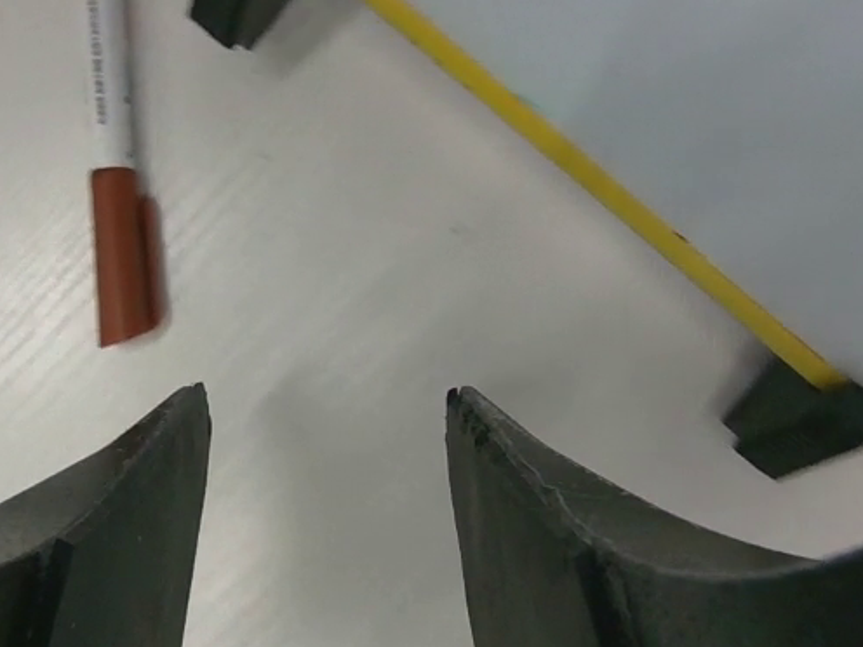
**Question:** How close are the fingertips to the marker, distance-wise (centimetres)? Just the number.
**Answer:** 6.9

